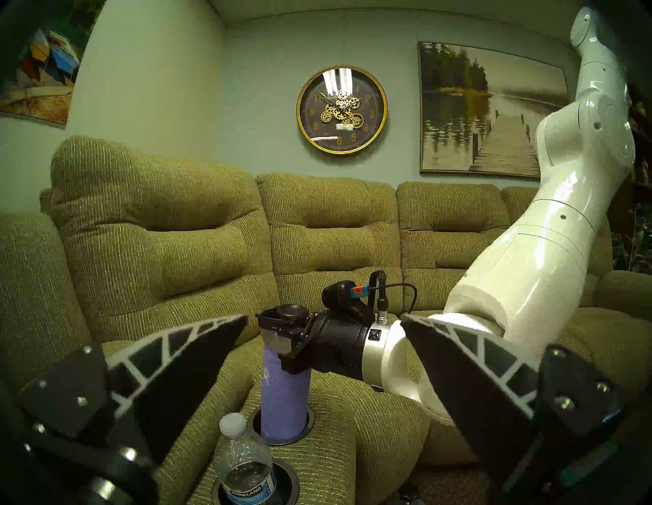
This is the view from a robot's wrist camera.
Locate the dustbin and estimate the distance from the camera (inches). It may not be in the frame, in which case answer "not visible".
not visible
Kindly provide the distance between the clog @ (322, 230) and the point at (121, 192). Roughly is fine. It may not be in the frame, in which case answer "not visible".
not visible
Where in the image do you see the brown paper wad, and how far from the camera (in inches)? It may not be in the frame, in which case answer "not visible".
not visible
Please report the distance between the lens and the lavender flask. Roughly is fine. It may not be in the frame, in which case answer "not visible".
13 in.
